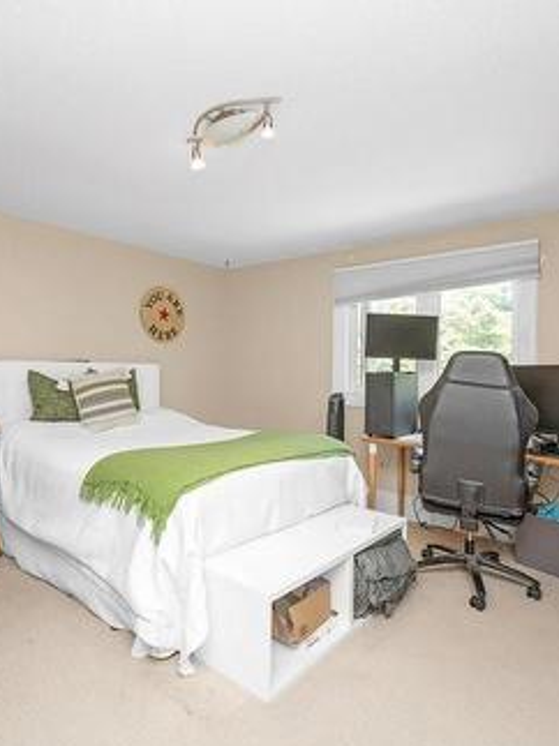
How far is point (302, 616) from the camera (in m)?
1.986
